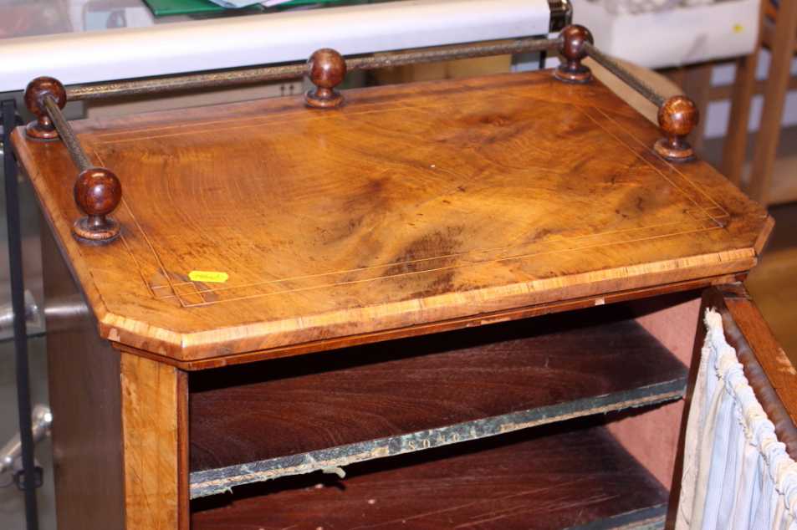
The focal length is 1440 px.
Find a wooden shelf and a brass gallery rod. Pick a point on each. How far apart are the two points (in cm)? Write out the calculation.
Wooden shelf: at (420, 393), depth ≈ 123.1 cm
Brass gallery rod: at (300, 71), depth ≈ 127.6 cm
Offset across the image ≈ 29.9 cm
Depth offset = 127.6 - 123.1 = 4.5 cm
Straight-line distance = √(offset across the image² + depth offset²) = √(29.9² + 4.5²) = 30.2 cm
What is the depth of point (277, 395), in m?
1.233
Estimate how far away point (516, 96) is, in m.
1.352
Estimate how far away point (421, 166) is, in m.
1.218
